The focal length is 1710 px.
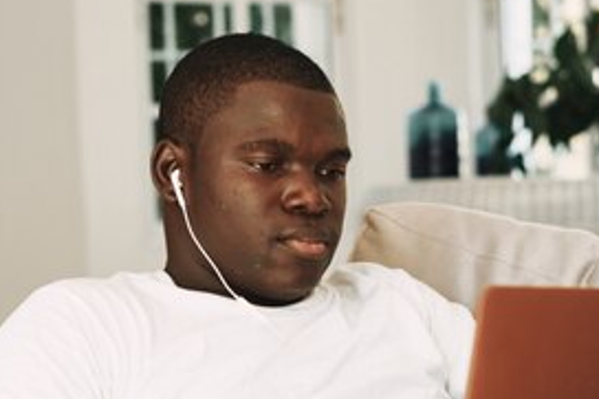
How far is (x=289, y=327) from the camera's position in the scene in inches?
73.4

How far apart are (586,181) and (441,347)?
2651mm

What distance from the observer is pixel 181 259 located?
1935 mm

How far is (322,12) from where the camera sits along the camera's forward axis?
6048mm

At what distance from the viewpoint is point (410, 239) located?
2248mm

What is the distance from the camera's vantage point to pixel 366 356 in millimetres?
1879

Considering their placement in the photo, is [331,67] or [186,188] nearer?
[186,188]

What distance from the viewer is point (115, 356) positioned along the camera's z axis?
5.74 ft

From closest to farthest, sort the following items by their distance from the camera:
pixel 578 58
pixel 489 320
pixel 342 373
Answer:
pixel 489 320, pixel 342 373, pixel 578 58

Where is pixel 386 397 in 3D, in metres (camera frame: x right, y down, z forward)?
(0.09, 0.22, 1.85)

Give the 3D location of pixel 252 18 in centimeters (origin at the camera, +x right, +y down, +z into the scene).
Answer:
(-16, -62, 595)

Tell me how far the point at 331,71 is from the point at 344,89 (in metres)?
0.08

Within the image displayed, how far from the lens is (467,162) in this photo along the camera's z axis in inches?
229

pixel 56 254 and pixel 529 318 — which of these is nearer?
pixel 529 318

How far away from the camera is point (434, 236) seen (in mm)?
2245

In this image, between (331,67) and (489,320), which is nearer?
(489,320)

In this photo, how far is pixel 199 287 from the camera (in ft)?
6.32

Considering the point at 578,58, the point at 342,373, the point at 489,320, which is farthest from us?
the point at 578,58

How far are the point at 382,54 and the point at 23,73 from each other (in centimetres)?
129

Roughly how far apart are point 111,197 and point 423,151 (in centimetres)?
119

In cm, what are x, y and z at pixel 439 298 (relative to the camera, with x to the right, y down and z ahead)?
(17, 12, 202)

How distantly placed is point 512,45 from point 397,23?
45cm

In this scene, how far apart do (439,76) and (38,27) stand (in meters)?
1.46
